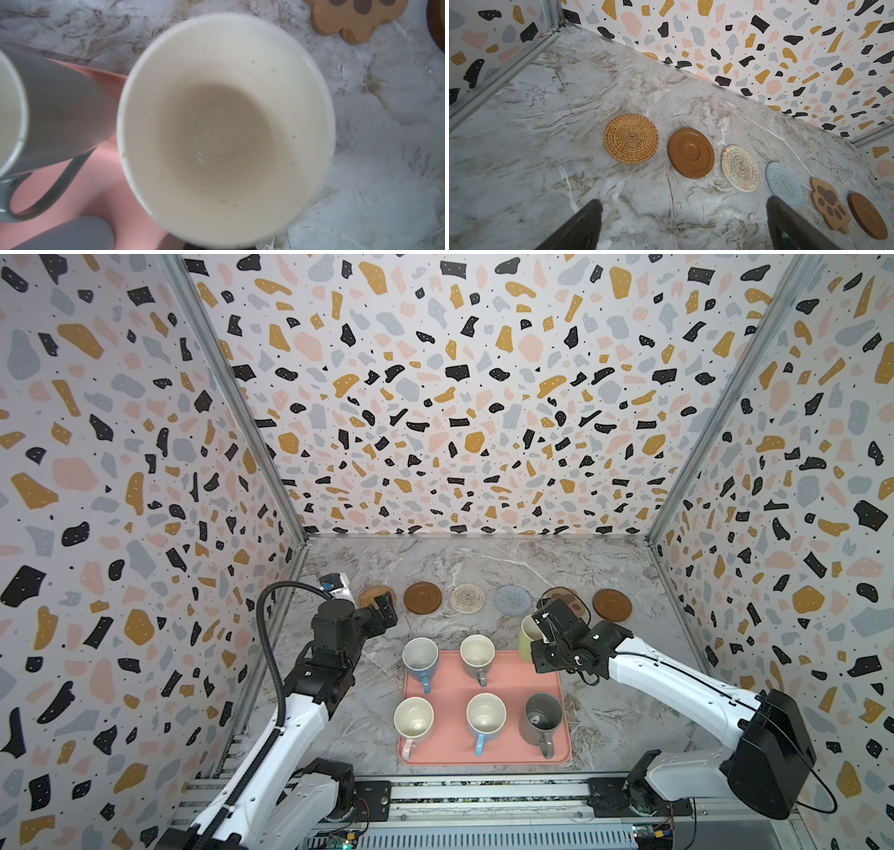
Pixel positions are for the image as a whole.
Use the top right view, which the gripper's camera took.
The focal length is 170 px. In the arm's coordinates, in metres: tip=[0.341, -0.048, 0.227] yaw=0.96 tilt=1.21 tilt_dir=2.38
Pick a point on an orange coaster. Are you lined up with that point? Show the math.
Orange coaster: pixel (631, 138)
Where the gripper would land if lowered straight down: (626, 247)
Error right in the picture ≈ -0.025 m, after correcting for the viewing angle (in raw pixels, the point is right of the landing spot)
Error up in the picture ≈ 0.165 m
Picture right, in the arm's axes = (cos(yaw), sin(yaw)) = (cos(0.96), sin(0.96)) = (0.574, 0.819)
Picture up, in the arm's axes = (-sin(yaw), cos(yaw)) = (-0.819, 0.574)
Move = error right * picture right + error up * picture up = -0.025 * (0.574, 0.819) + 0.165 * (-0.819, 0.574) = (-0.149, 0.074) m
New position = tip + move = (0.341, -0.048) + (-0.149, 0.074) = (0.192, 0.026) m
Distance to move = sqrt((-0.149)^2 + 0.074^2) = 0.166 m
Lined up (within 0.02 m)? 0.166 >= 0.02, so no
